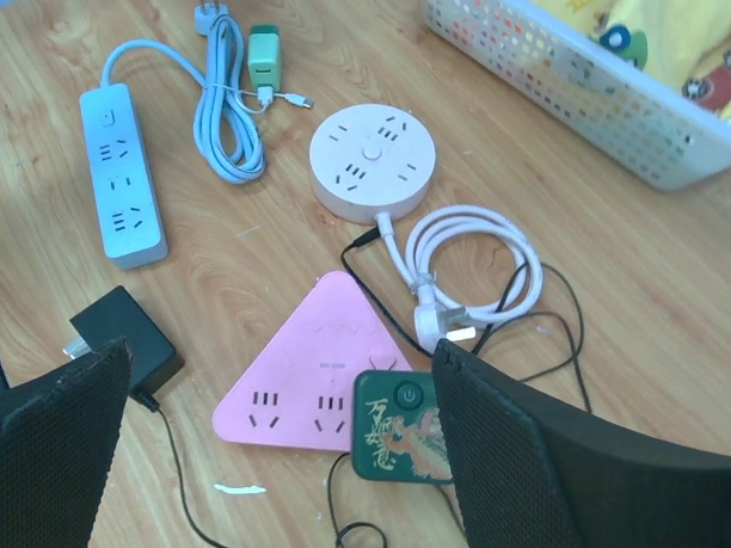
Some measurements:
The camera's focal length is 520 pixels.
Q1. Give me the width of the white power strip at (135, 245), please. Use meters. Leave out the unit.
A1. 0.047

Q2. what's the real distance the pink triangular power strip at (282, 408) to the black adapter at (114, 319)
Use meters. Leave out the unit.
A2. 0.135

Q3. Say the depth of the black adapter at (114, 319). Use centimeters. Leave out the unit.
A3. 36.0

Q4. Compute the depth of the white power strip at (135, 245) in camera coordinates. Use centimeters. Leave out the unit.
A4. 38.7

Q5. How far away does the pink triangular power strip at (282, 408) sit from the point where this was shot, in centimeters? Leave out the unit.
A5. 32.7

